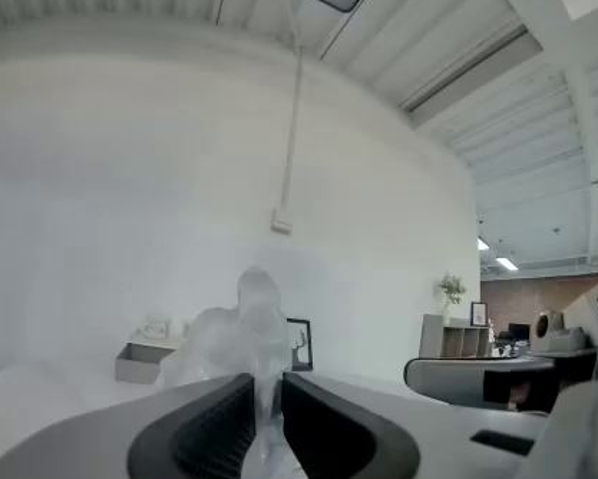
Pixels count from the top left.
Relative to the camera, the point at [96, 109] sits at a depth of 640 mm.
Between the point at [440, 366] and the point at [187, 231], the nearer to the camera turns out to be the point at [440, 366].
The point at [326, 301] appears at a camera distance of 925 mm.
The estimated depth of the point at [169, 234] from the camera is 695 mm.
